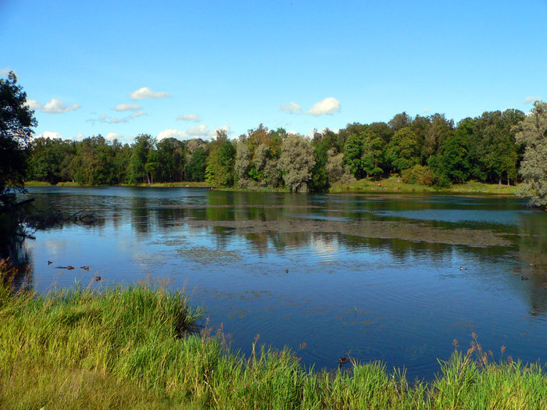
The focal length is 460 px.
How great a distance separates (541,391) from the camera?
6.48 m

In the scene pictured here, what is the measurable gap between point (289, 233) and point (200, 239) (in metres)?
6.01

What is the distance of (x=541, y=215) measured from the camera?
42125 mm

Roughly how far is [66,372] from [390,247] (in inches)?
772

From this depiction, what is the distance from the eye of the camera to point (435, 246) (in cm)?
2461

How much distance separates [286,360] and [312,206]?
157 ft

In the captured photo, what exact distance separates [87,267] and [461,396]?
14892 millimetres

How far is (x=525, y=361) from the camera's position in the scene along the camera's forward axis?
9.50 metres

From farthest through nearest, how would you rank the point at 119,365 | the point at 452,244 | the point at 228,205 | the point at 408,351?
1. the point at 228,205
2. the point at 452,244
3. the point at 408,351
4. the point at 119,365

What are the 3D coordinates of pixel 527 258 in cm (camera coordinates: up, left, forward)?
(-243, -1144, 2080)

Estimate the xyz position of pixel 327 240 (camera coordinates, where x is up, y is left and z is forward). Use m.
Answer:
(-2.03, -3.14, 26.69)

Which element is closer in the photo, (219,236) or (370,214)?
(219,236)

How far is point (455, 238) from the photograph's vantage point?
90.2ft

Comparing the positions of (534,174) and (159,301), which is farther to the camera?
(534,174)

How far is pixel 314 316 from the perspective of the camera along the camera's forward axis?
1238cm

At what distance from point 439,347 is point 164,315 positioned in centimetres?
624

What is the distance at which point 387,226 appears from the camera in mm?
33812

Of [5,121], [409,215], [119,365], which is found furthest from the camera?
[409,215]

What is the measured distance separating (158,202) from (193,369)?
57601 millimetres

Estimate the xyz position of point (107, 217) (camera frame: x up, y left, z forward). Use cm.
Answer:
(-109, 1445, 4012)

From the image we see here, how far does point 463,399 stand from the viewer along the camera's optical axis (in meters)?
6.54

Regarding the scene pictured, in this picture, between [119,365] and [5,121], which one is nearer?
[119,365]

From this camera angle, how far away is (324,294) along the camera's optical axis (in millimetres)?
14742
